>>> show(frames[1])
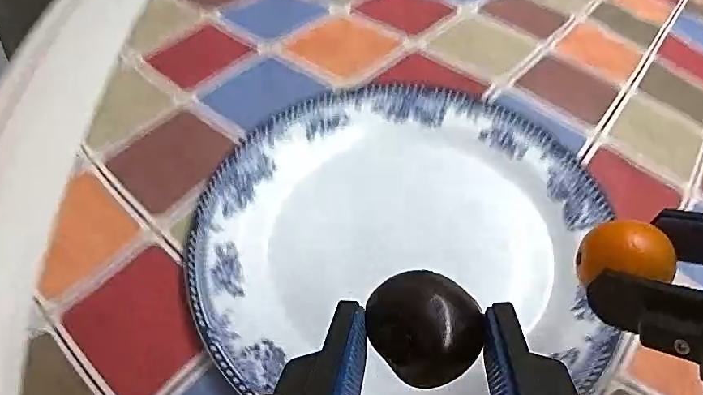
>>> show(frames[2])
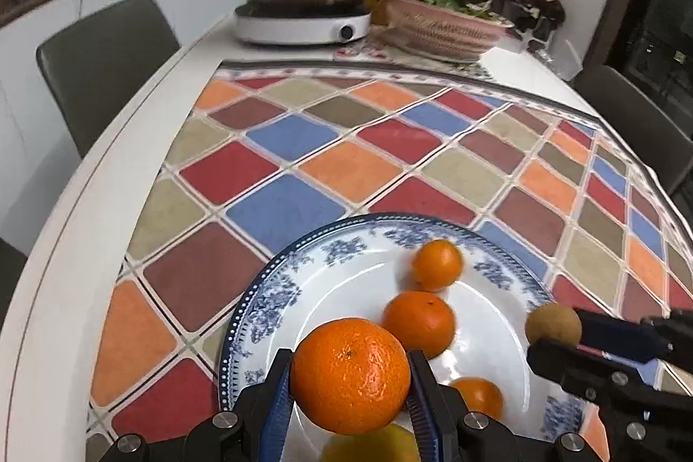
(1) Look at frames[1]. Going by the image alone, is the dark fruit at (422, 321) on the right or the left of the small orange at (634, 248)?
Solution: left
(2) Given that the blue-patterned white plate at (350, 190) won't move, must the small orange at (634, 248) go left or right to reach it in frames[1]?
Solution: left
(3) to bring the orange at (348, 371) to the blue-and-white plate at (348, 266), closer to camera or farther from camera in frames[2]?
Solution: farther
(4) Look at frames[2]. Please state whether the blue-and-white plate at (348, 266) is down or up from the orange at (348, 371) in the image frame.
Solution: up
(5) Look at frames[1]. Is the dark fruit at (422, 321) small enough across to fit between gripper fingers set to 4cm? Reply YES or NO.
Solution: YES.
